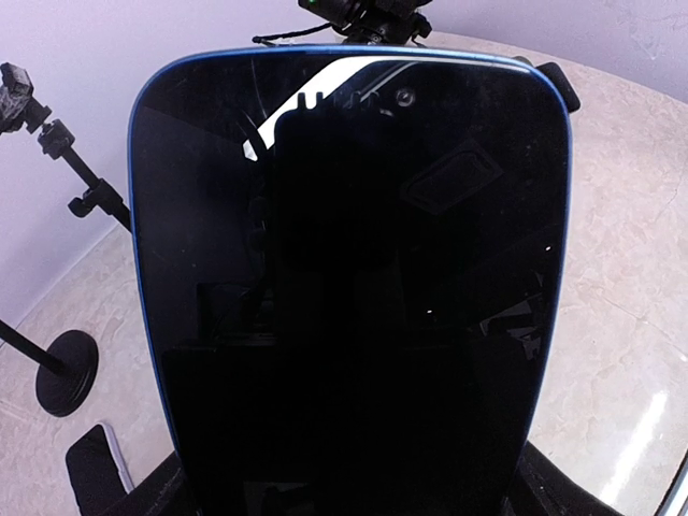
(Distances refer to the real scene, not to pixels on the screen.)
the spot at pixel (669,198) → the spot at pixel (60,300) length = 80 centimeters.
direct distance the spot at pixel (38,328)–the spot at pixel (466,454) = 61 centimeters.
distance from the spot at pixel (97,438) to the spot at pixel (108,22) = 53 centimeters.
